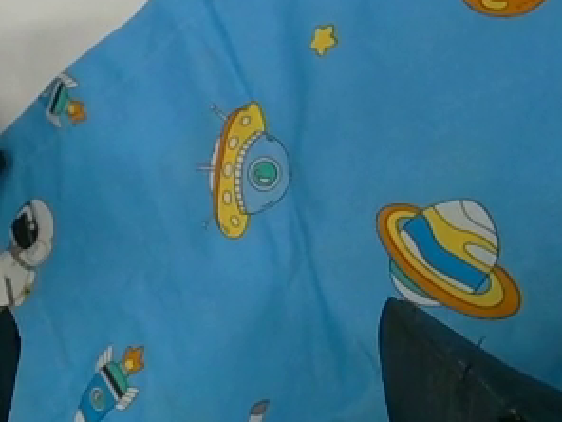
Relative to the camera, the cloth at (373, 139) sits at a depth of 288 mm.
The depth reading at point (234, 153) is 324 mm.
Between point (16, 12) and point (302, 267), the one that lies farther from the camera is point (16, 12).
